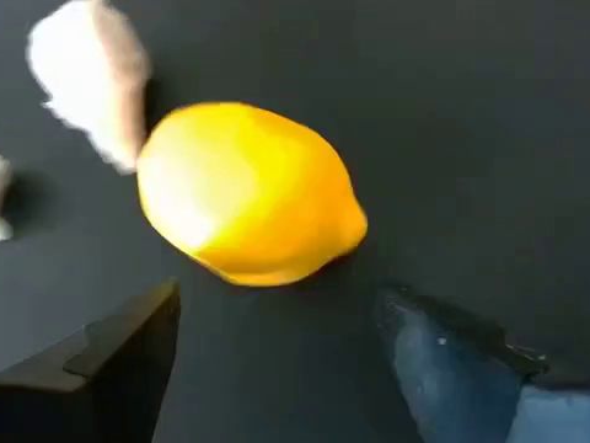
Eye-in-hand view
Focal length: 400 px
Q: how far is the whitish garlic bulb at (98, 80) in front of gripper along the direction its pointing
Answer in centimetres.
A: Estimated 6 centimetres.
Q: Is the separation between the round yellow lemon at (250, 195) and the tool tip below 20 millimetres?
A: no
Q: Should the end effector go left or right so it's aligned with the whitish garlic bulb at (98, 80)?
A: Easy: left.
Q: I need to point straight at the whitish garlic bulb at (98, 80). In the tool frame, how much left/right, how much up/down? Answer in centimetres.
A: The gripper should go 7 centimetres left and 6 centimetres up.
